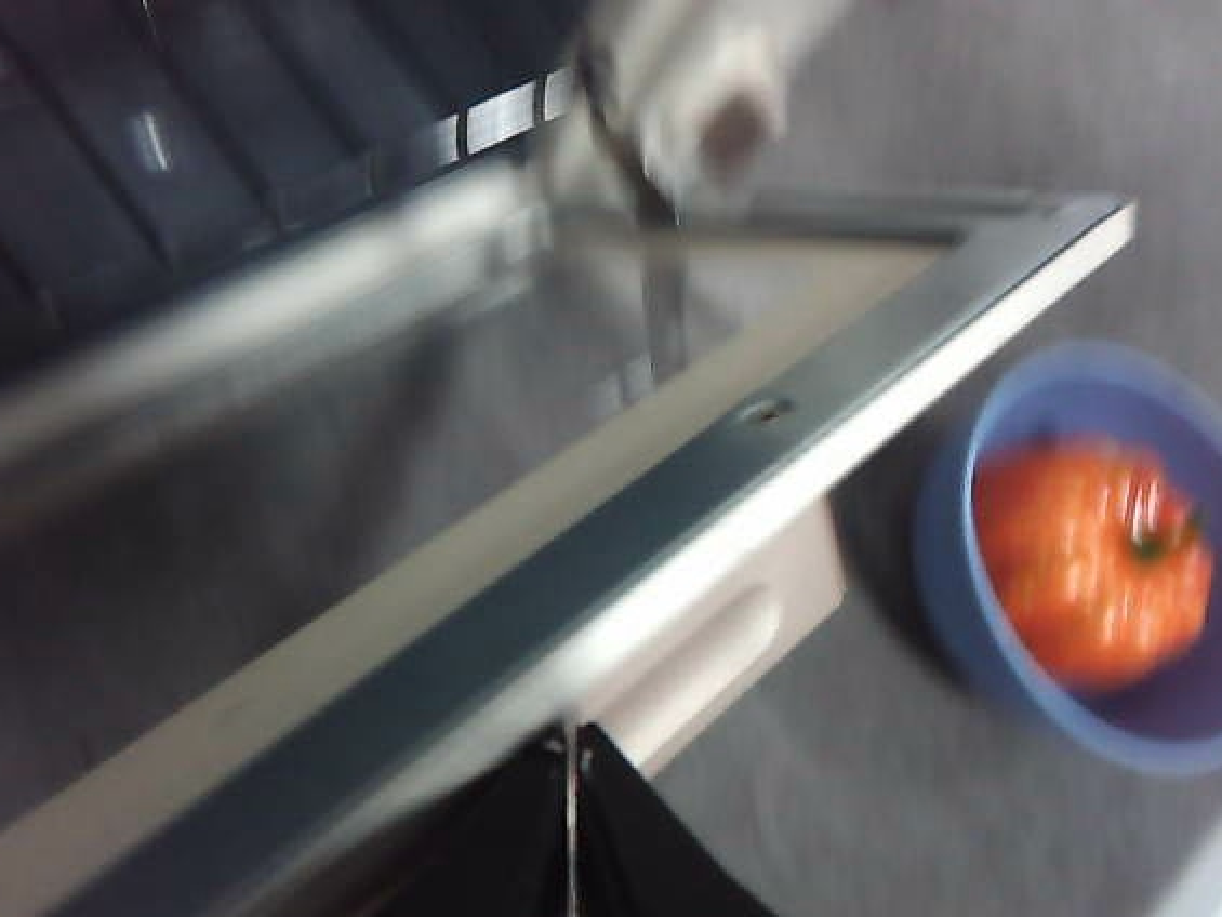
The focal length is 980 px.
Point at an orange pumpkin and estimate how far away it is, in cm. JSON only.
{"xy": [1095, 550], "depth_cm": 30.8}
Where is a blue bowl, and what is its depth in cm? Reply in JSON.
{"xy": [1175, 723], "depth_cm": 32.2}
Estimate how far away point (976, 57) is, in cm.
43.4
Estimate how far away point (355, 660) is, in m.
0.118
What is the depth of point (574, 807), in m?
0.101
